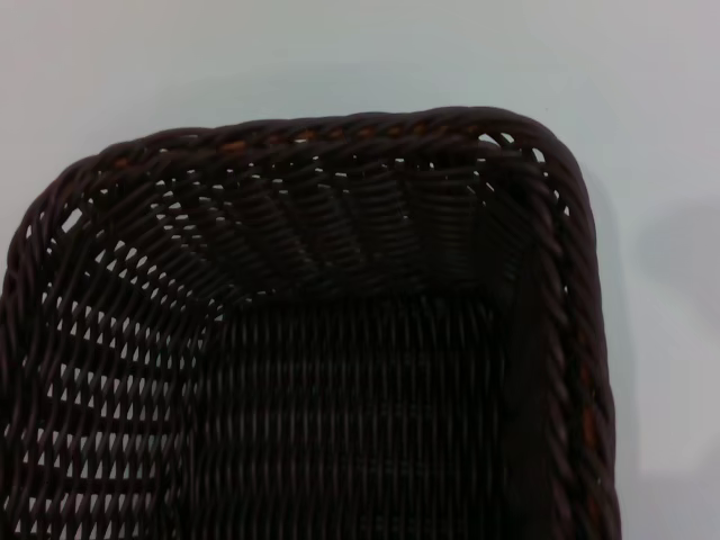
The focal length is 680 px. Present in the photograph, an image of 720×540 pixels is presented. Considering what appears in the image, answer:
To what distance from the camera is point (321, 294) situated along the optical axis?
1.061 ft

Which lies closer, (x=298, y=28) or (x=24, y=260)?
(x=24, y=260)

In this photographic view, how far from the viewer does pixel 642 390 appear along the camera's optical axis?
0.287 meters

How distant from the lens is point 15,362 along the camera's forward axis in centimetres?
24.6

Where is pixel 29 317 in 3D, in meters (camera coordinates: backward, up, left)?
(-0.253, -0.017, 0.124)

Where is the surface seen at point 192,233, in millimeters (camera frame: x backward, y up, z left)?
(-286, 16, 73)

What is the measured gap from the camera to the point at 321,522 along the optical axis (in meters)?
0.291

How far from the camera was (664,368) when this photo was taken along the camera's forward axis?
28.7 cm

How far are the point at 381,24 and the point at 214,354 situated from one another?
20.1 centimetres

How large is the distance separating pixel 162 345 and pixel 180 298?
0.023 meters

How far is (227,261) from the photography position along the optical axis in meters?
0.306

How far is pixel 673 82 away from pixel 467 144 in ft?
0.525

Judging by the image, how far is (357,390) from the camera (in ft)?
1.008

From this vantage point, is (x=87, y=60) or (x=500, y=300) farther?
(x=87, y=60)

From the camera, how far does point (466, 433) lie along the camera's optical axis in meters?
0.289

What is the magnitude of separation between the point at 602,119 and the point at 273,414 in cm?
20.8

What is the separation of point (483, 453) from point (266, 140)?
0.155m

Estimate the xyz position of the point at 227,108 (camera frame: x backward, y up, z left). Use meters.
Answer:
(-0.384, 0.092, 0.078)

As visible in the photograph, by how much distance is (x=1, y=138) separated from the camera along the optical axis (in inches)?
16.38

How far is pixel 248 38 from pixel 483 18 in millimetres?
135
